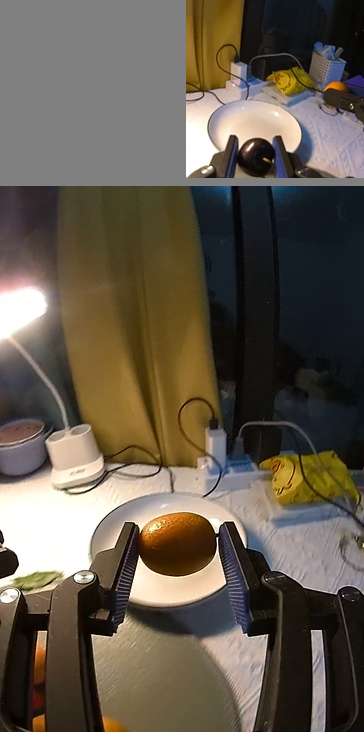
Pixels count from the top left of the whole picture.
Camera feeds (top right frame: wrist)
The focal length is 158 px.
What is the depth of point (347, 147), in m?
0.293
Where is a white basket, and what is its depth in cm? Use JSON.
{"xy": [326, 67], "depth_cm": 46.8}
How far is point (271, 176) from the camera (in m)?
0.228
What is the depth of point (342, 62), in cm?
47.0
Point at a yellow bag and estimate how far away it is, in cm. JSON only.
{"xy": [289, 81], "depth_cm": 41.5}
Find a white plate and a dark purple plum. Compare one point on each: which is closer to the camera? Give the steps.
White plate: at (245, 120), depth ≈ 33.6 cm
Dark purple plum: at (256, 156), depth ≈ 10.2 cm
Comparison: 10.2 < 33.6
Closer to the camera: dark purple plum
